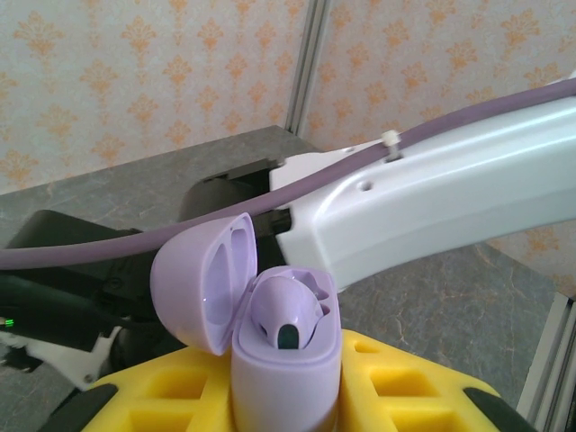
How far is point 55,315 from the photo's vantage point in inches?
7.07

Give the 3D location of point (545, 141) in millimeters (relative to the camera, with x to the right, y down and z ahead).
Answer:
(106, -30, 142)

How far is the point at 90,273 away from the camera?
0.17 meters

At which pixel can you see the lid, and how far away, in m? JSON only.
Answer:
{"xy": [202, 279], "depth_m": 0.059}

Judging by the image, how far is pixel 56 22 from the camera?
49.0 centimetres

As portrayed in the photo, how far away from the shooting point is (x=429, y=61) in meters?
0.69

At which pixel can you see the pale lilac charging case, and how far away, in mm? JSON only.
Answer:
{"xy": [286, 378], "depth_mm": 57}

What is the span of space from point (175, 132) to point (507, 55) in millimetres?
628

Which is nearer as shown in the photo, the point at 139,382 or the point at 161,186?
the point at 139,382

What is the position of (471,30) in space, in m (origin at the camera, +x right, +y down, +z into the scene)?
(0.335, -0.334, 0.626)

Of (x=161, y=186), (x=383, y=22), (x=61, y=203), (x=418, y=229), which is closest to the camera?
(x=418, y=229)

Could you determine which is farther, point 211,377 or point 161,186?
point 161,186

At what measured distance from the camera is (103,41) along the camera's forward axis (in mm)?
543

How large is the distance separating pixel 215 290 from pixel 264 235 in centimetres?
7.9

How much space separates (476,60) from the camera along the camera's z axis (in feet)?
2.09

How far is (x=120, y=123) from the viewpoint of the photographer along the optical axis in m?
0.63

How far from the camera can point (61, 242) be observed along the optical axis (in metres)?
0.18

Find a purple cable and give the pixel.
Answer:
[135, 243]

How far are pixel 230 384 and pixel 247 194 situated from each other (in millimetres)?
124

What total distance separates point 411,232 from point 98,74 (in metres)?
0.59
